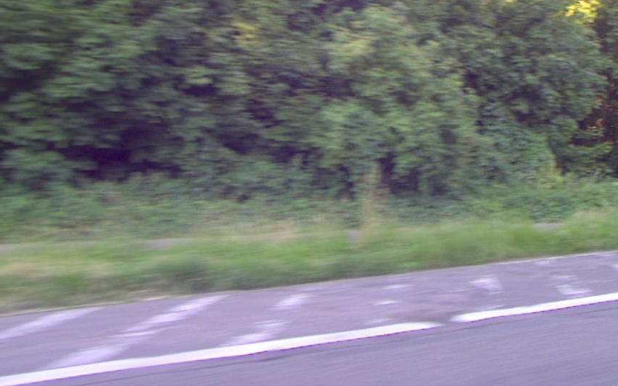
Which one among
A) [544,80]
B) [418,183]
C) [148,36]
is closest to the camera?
[148,36]

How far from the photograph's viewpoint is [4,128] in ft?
39.4

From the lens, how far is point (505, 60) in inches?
807

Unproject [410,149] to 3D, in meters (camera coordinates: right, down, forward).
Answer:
(2.10, -0.88, 14.86)

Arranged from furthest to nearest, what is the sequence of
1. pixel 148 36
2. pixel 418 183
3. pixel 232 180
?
pixel 418 183
pixel 232 180
pixel 148 36

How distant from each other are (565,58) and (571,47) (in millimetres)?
401

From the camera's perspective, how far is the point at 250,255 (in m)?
9.30

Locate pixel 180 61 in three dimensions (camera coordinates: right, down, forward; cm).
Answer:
(-269, -266, 1470)

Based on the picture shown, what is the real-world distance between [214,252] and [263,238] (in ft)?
2.77

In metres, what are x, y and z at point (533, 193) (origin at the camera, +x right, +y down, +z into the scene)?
(5.47, 0.00, 17.49)

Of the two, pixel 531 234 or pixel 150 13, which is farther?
pixel 150 13

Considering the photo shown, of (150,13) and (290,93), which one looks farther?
(290,93)

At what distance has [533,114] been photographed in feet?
69.4

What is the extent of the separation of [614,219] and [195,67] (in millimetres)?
8220

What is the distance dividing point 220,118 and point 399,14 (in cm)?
422

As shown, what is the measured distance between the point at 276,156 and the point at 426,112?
336cm

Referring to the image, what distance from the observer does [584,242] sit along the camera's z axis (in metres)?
12.2

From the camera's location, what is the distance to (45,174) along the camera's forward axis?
12.3 meters

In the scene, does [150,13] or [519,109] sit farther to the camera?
[519,109]

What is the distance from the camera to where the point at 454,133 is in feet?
50.9

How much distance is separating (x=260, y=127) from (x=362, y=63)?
2744mm

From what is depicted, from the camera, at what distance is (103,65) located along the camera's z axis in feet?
40.9

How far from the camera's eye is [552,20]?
23293 mm
